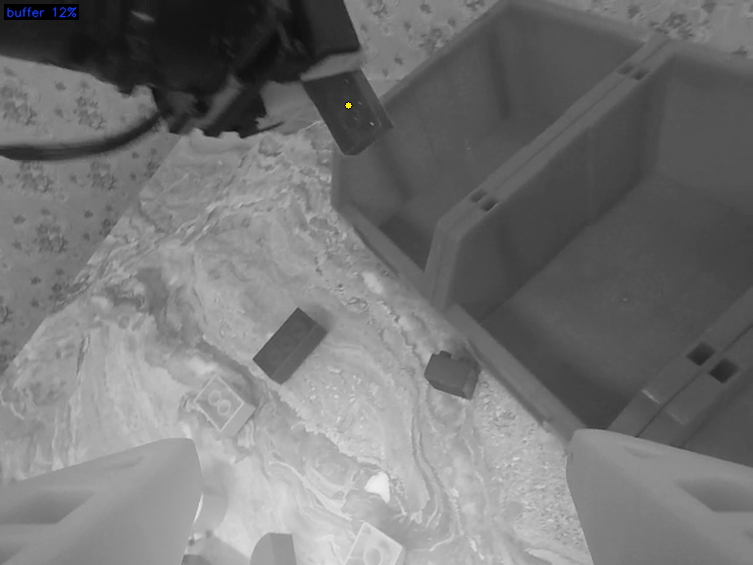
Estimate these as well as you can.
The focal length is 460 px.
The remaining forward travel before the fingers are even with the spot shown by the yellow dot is 21.7cm.
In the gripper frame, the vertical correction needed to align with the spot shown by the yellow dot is 5.2cm up.
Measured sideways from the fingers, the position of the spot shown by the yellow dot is 1.7cm left.
